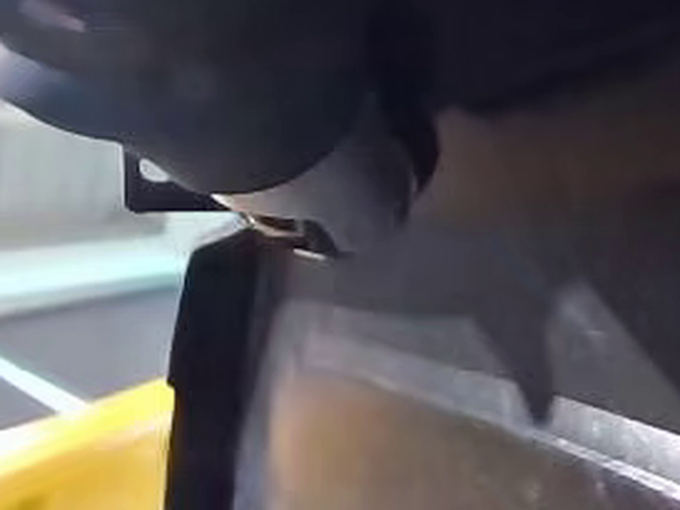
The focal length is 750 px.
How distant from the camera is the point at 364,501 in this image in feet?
0.657

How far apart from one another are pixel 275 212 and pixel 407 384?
86 mm

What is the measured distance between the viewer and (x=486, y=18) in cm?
9.3

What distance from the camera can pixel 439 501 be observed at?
173 mm

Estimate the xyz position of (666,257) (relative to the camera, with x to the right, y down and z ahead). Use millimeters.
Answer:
(39, 0, 89)

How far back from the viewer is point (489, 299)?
4.96 inches

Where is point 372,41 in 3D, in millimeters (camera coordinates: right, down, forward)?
(4, -25, 84)

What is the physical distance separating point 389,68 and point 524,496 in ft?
0.294

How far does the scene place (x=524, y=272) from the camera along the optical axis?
11.6 cm

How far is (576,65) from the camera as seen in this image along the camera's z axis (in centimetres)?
9.4

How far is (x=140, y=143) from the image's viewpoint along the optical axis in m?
0.072

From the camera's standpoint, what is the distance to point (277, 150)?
0.076 meters

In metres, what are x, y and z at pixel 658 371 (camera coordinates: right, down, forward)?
(0.039, 0.014, 0.093)

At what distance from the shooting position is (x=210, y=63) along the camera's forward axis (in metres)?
0.062
